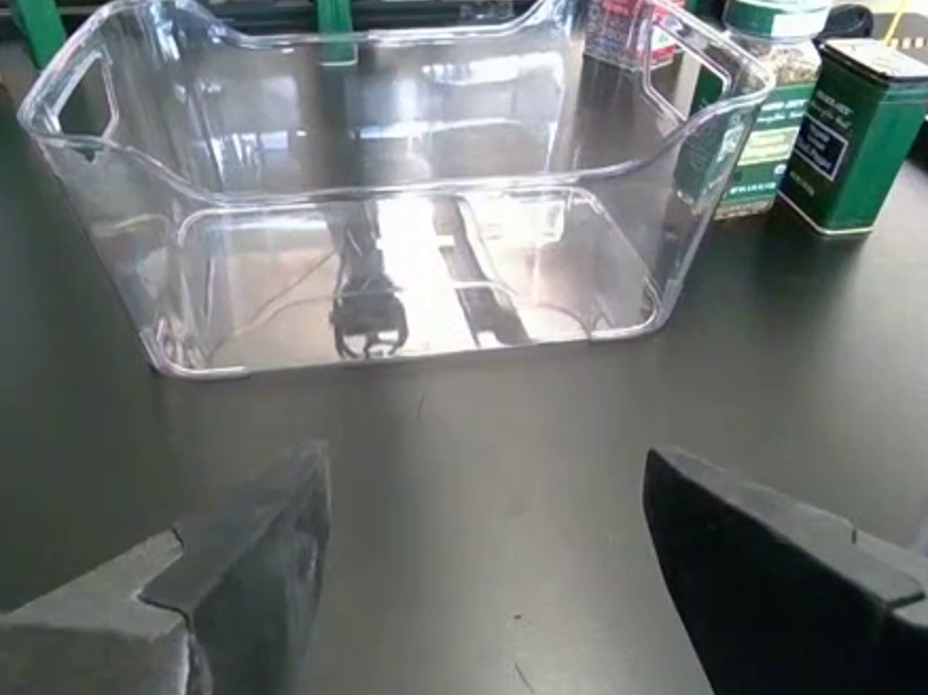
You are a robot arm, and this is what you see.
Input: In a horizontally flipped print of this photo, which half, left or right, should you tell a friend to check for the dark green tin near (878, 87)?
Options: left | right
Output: left
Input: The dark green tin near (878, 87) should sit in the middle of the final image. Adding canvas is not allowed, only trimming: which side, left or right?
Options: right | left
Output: left
